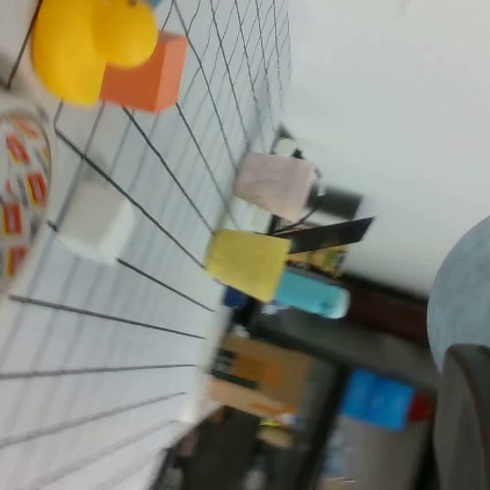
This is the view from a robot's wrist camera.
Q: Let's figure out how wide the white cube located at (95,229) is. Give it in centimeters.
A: about 3.7cm
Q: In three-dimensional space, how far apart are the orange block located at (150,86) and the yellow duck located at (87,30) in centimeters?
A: about 6.3cm
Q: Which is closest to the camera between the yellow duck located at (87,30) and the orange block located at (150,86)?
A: the yellow duck
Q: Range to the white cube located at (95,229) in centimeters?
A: about 36.7cm
